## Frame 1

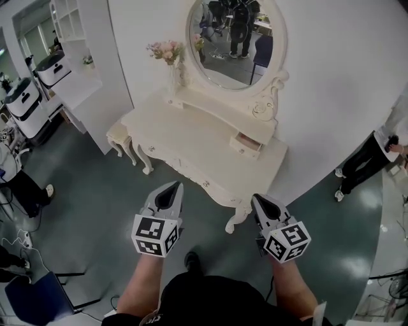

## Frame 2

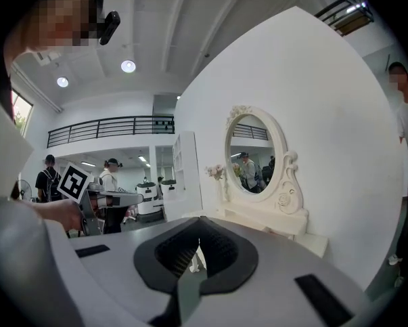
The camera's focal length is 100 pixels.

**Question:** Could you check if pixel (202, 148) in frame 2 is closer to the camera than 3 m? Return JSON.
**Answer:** {"estimate": true}

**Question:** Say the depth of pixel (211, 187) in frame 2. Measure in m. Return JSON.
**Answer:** {"estimate_m": 1.25}

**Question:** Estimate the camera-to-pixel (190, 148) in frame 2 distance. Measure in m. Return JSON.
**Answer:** {"estimate_m": 1.63}

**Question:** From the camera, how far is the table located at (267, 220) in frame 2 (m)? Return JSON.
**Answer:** {"estimate_m": 0.44}

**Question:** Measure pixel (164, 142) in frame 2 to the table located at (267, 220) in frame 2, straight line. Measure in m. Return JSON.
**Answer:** {"estimate_m": 3.51}

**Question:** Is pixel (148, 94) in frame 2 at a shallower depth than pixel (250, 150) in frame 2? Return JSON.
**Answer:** {"estimate": false}

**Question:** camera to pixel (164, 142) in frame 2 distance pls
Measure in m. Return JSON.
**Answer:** {"estimate_m": 3.34}

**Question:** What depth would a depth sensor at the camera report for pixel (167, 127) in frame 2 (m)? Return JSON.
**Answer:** {"estimate_m": 3.58}

